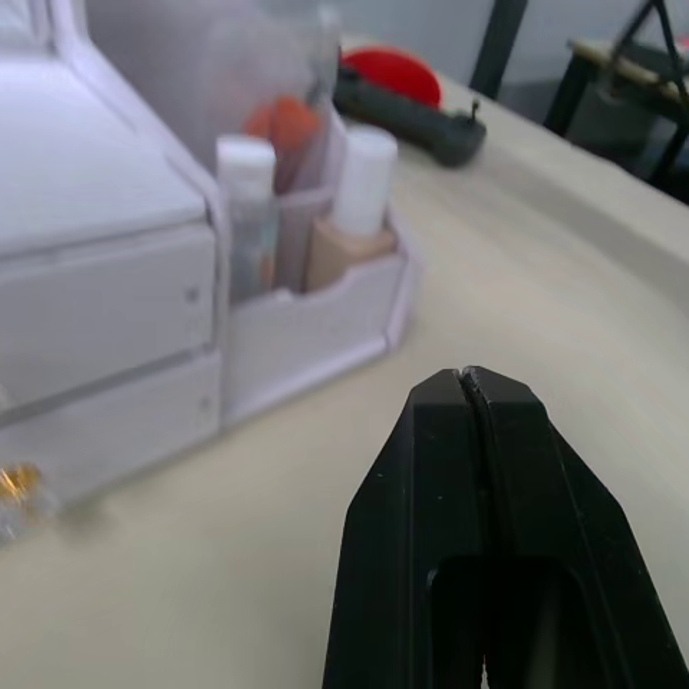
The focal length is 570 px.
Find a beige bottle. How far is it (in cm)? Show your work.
Location: (349, 237)
Endpoints: (349, 267), (369, 127)
Apparent size = sqrt((369 - 349)^2 + (267 - 127)^2) = 141 px
Real size ≈ 6.5 cm
Distance = focal length * real size / apparent size = 570 * 6.5 / 141 = 26.3 cm
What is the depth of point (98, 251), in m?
0.16
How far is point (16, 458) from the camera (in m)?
0.17
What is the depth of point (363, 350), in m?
0.30
